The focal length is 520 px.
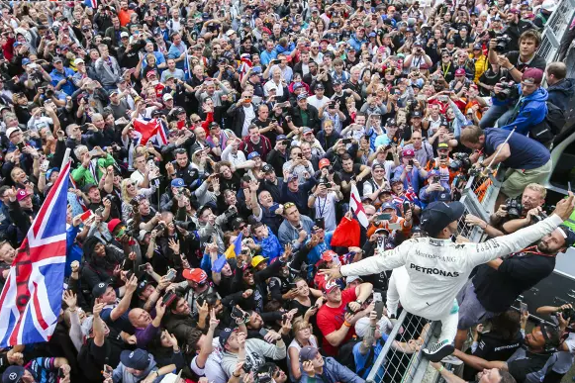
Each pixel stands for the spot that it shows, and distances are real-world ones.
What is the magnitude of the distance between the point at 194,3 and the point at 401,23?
5.86 meters

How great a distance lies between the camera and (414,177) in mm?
8484

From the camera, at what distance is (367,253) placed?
6.94m

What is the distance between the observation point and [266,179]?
8178 mm

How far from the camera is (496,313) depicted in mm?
5183

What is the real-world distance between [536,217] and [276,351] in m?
2.90

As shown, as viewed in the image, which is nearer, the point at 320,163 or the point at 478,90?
the point at 320,163

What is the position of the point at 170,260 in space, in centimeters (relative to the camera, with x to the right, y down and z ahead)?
(-153, 91, 688)

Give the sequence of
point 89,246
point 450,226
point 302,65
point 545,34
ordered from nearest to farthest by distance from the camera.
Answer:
1. point 450,226
2. point 89,246
3. point 545,34
4. point 302,65

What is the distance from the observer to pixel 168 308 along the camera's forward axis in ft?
19.1

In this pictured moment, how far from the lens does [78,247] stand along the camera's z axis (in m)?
6.78

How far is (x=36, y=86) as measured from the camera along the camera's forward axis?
412 inches

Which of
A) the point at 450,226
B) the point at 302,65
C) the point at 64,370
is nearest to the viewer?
the point at 450,226

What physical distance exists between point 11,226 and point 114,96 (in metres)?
3.75

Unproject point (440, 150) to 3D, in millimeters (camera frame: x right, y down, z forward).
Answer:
(2415, -640, 8254)

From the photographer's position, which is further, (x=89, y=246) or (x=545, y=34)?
(x=545, y=34)

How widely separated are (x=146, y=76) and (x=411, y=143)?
5851mm

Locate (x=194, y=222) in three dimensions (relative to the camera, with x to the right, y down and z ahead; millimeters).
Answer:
(-1298, 427, 7320)

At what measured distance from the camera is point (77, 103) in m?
10.0

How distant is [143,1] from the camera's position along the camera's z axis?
50.9 feet

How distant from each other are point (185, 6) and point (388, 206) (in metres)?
10.7

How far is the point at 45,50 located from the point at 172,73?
294cm
